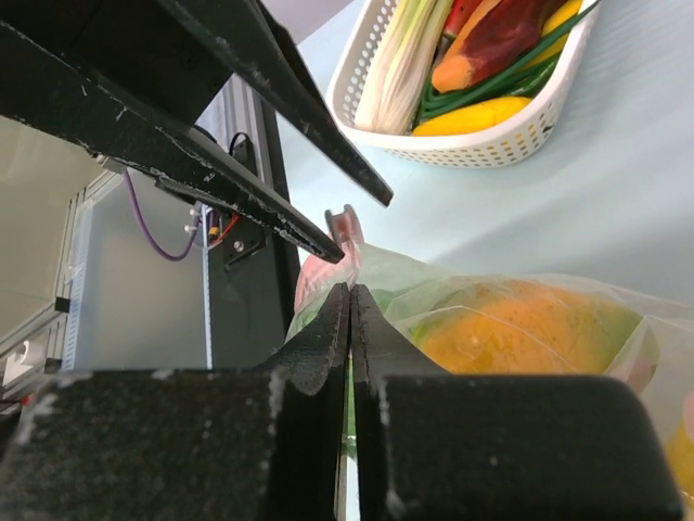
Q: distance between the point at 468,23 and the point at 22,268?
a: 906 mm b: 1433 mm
a
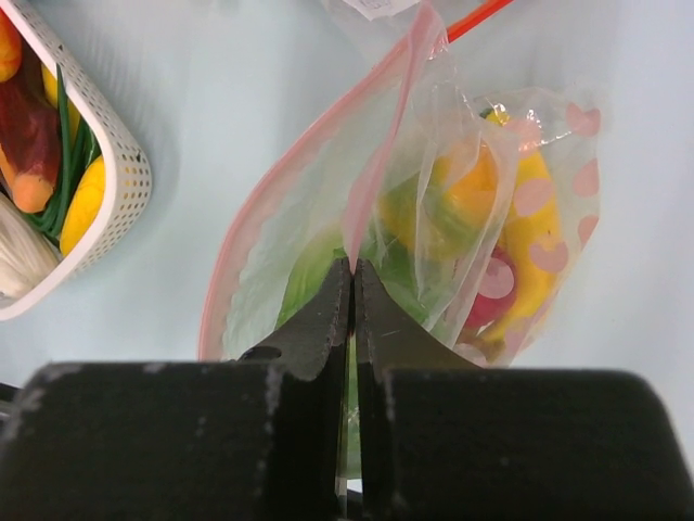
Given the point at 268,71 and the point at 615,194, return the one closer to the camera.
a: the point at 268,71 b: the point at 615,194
b
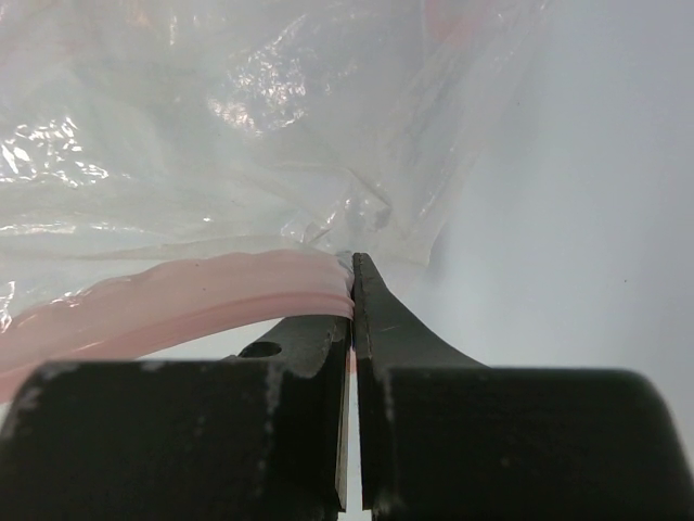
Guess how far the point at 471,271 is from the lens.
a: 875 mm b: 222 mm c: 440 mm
b
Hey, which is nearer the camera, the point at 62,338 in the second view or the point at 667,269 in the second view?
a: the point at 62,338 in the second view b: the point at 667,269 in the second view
b
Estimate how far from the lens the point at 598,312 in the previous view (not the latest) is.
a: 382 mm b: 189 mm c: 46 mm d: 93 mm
a
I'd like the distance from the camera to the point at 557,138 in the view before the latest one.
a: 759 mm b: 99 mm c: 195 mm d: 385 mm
d
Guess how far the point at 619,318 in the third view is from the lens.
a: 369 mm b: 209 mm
b
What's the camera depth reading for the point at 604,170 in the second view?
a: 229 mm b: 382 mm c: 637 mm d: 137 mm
b
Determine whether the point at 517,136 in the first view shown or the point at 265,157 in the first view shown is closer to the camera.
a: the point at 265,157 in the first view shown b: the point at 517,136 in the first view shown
b
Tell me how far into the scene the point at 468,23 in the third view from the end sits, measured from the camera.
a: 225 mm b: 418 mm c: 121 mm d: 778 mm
b
